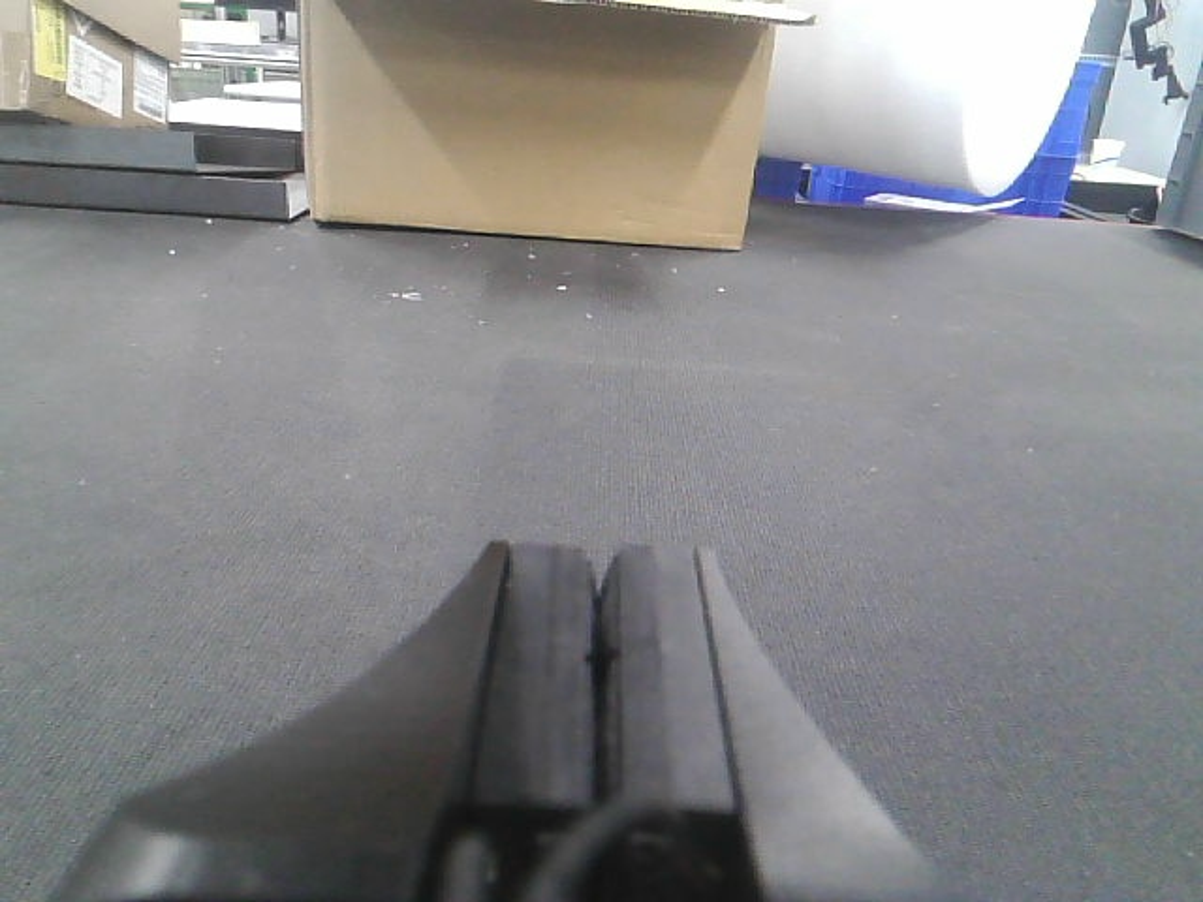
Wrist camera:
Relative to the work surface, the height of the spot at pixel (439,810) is 15.5 centimetres.
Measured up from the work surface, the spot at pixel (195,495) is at 0.0 centimetres.
